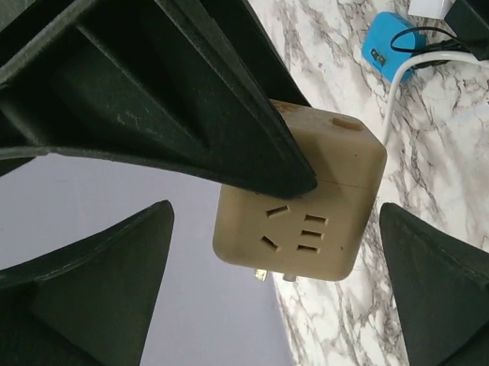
From the camera's viewpoint, on which side of the black plug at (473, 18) is the blue plug adapter not located: right or left?
Options: right | left

right

From the camera's view, is it false that the blue plug adapter is to the left of the gripper?
Options: yes | no

yes

To move the marble farther from the middle of the picture, which way would it have to go, left or right?
Options: left | right

right

